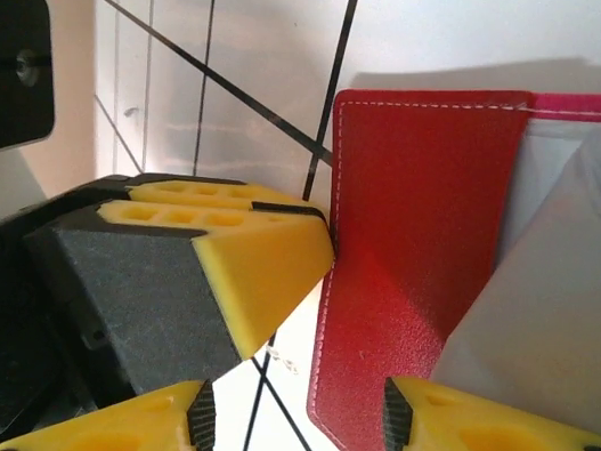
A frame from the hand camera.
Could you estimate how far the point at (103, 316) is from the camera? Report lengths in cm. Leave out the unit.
11.4
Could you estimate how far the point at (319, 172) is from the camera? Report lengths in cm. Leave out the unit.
14.2
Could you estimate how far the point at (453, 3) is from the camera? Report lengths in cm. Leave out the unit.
9.6
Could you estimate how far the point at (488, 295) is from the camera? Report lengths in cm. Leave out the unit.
8.7
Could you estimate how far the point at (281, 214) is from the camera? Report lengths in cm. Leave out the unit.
12.6
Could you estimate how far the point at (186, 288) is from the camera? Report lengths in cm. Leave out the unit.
10.9
